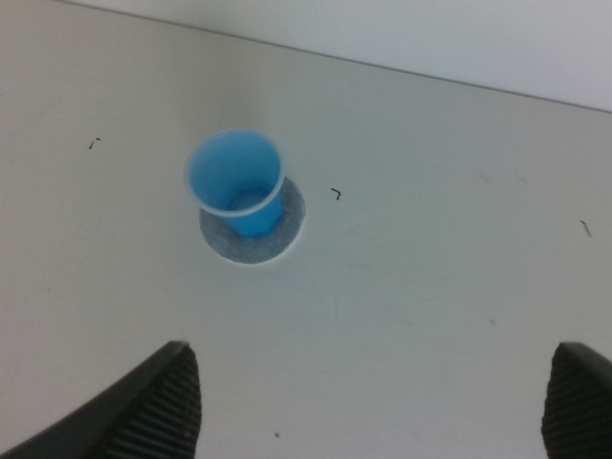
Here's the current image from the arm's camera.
Can you tell me whether point <97, 73> or the cup at <237, 180> is closer to the camera?
a. point <97, 73>
b. the cup at <237, 180>
b
Find the real distance, not the image one, between the mat at <277, 236> and the cup at <237, 180>.
a. 2.4 in
b. 1.2 in
c. 0.6 in
d. 4.9 in
a
So which is further, point <523, 330> or point <315, 191>?
a. point <315, 191>
b. point <523, 330>
a
